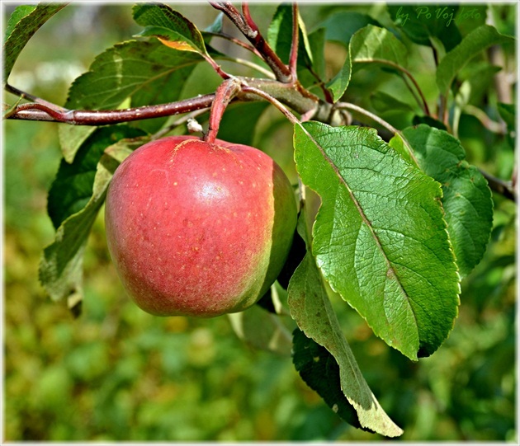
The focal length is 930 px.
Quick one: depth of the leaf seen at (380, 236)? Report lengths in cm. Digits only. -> 34.6
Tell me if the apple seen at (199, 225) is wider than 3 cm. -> Yes
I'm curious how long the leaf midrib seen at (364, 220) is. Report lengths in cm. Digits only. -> 8.6
